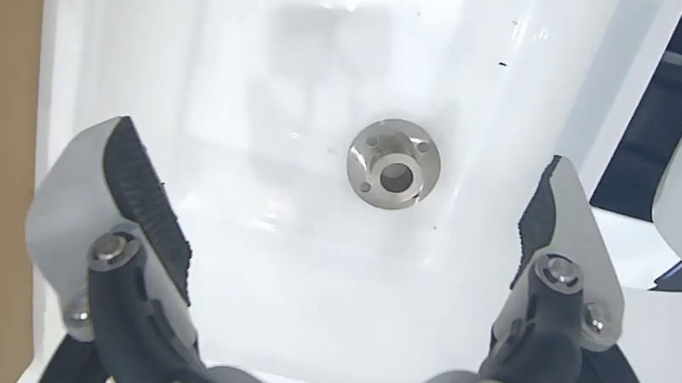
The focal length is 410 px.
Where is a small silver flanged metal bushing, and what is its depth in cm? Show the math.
Position in the image: (392, 163)
Opposite edges: (347, 164), (440, 164)
Size in the image = 440 - 347 = 93 px
Actual size ~ 5.5 cm
Distance from the camera = focal length * actual size / size in the image = 410 * 5.5 / 93 = 24.2 cm
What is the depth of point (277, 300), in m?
0.285
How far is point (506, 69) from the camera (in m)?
0.234
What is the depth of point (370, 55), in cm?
23.3
